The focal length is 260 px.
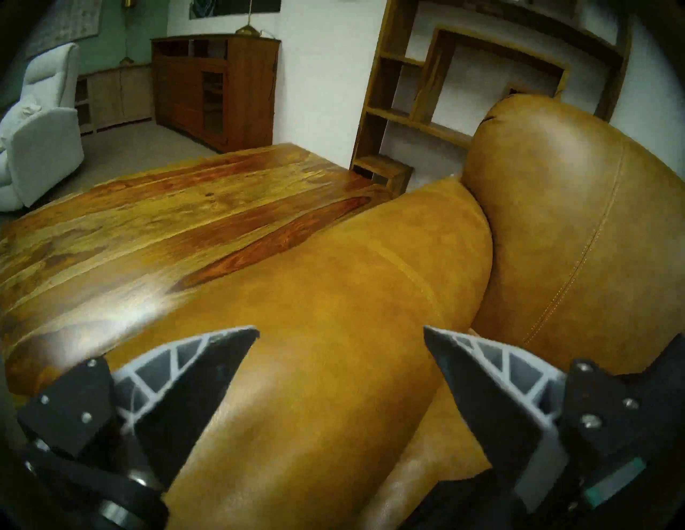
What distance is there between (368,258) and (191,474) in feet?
0.82

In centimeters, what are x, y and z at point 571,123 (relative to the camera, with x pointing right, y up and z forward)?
(43.9, 25.7, 39.9)

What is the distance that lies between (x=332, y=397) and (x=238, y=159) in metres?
0.98

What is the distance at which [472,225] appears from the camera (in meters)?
0.46

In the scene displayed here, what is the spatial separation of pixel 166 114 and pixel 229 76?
4.017ft

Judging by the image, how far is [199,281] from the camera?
0.49 metres

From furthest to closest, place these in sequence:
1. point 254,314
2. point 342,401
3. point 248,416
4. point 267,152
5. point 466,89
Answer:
point 466,89 → point 267,152 → point 254,314 → point 342,401 → point 248,416

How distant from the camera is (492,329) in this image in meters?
0.49

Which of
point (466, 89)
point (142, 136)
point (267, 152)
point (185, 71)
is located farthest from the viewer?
point (142, 136)

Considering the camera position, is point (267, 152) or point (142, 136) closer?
point (267, 152)

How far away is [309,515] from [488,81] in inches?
67.45

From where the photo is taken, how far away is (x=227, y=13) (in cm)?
192.8

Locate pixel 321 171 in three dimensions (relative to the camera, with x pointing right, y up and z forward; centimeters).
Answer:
(-6.8, 35.4, 102.5)

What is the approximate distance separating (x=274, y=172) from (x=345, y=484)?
3.065 ft

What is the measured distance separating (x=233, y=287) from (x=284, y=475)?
0.545 ft

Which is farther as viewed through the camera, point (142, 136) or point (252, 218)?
point (142, 136)

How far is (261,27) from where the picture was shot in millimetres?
1812

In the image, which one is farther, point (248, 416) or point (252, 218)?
point (252, 218)

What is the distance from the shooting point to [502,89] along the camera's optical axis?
116.9cm

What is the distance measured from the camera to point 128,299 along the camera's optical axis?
424 millimetres

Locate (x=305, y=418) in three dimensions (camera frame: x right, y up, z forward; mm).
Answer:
(-23, -108, 169)

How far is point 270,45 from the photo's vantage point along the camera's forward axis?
5.703 feet

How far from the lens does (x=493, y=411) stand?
7.4cm
